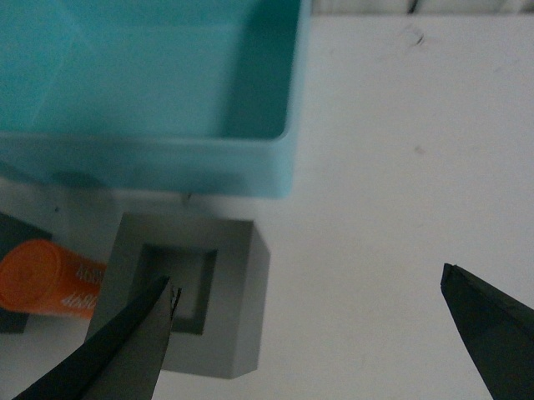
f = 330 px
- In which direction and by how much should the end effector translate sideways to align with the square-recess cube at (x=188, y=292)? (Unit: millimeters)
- 59 mm left
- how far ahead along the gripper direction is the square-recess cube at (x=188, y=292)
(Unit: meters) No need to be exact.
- 0.08 m
